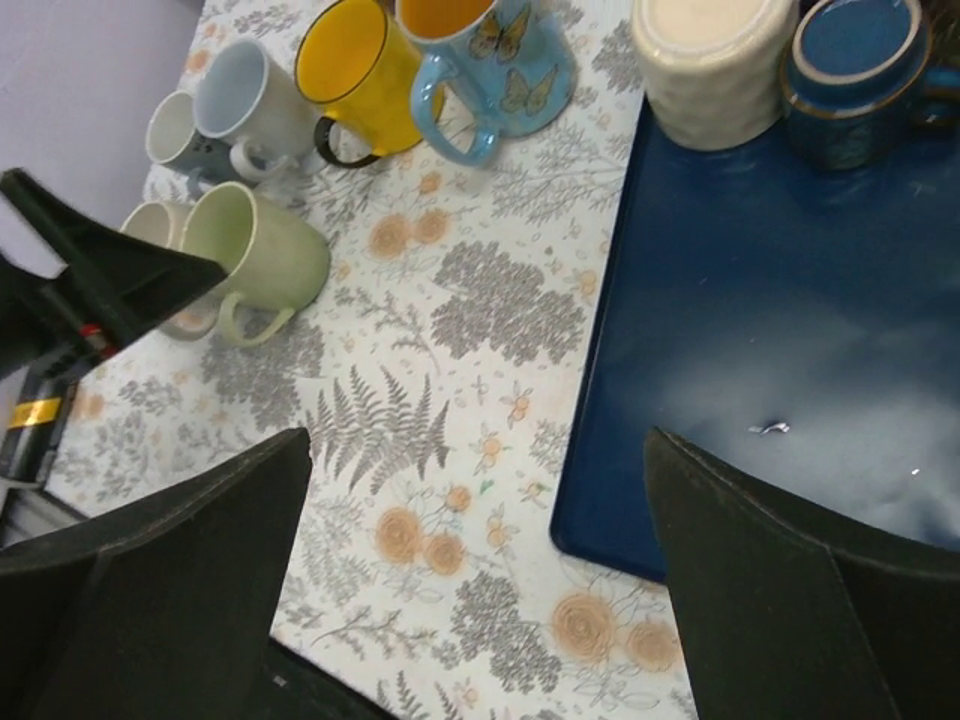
Suppose a gust pushed the dark blue mug near (858, 78) leftward in the camera's view. Would that bring it nearer to the handle near (435, 71) side to side?
yes
A list of the two items meant to run from left to right was accidentally written right to left. Which item heads that mistaken list, the handle near (435, 71) or the dark blue mug near (858, 78)?
the dark blue mug
